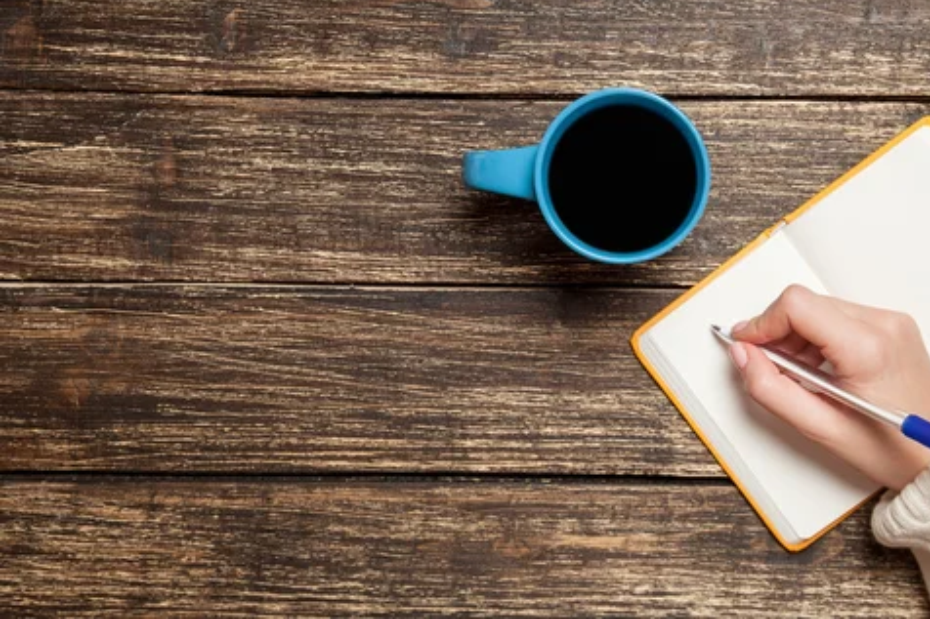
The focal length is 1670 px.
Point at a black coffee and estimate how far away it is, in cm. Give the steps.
Pixel: (622, 178)
Edges: (549, 190), (694, 168)
Span in the image = sqrt((694 - 549)^2 + (190 - 168)^2) = 147 px
True span ≈ 6.9 cm
Depth = focal length * true span / span in the image = 1670 * 6.9 / 147 = 78.4 cm
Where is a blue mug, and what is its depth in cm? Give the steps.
Pixel: (540, 157)
Edges: (464, 170), (710, 168)
Span in the image = sqrt((710 - 464)^2 + (170 - 168)^2) = 246 px
True span ≈ 11.6 cm
Depth = focal length * true span / span in the image = 1670 * 11.6 / 246 = 78.7 cm
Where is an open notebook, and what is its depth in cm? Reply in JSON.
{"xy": [874, 262], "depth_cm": 84.6}
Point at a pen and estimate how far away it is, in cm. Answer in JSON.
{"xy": [886, 414], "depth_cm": 78.7}
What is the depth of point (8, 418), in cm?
86.3
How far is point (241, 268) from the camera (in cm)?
86.0
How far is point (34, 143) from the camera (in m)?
0.861
